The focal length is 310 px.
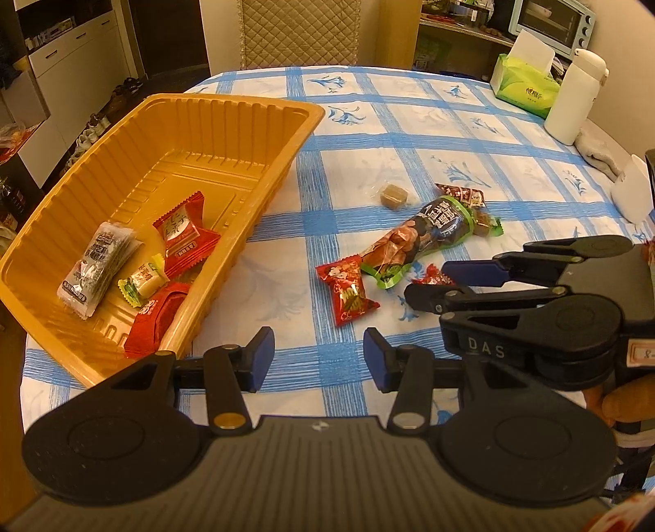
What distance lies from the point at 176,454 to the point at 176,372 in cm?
4.3

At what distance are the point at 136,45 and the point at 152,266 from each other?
10.156ft

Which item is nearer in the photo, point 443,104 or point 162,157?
point 162,157

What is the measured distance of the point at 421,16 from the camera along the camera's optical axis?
2.257ft

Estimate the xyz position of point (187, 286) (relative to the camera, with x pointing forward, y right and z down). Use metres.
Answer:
(0.199, -0.093, 0.019)

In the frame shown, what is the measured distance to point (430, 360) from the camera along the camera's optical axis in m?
0.09

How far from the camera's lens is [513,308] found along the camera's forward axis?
12.0 cm

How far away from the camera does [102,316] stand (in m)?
0.20

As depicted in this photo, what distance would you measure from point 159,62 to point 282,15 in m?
2.29

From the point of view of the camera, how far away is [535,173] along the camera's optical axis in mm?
315

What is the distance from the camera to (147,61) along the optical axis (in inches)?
85.01

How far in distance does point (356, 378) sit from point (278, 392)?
0.162 ft

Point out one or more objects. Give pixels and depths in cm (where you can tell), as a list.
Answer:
- clear-wrapped brown cube [391, 195]
- small yellow-green candy [143, 282]: 20.0 cm
- white cup [631, 192]
- grey cloth [598, 152]
- white bottle [575, 98]
- green tissue pack [524, 82]: 39.1 cm

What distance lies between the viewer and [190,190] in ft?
0.90

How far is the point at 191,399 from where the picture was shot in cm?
16.8

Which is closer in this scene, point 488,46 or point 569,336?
point 569,336

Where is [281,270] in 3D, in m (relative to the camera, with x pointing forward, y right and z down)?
(0.226, -0.028, 0.009)
